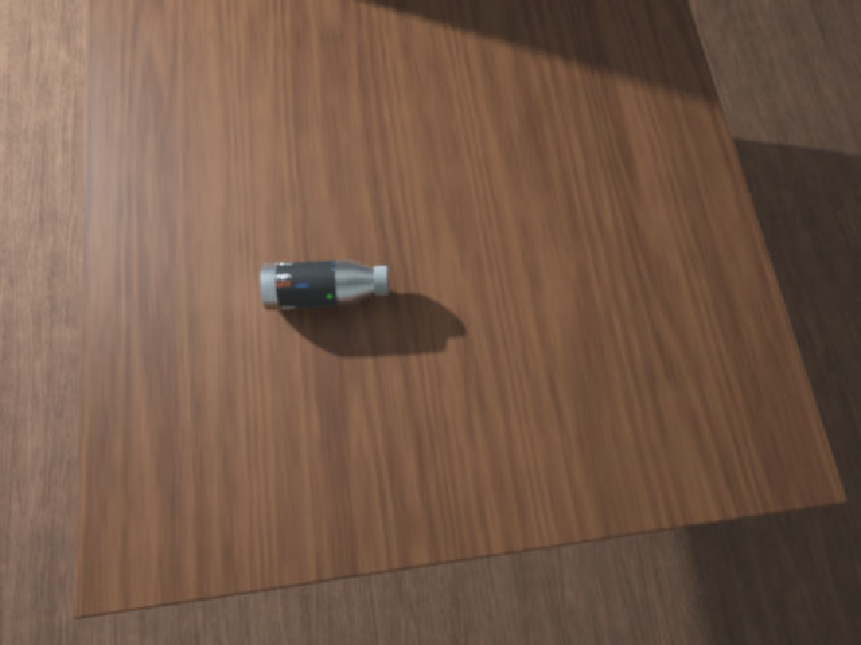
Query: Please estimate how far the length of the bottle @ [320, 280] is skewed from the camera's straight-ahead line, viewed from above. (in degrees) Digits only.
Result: 87
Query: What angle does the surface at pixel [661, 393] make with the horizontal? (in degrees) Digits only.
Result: 0
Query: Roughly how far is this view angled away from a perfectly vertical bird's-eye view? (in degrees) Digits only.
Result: 17
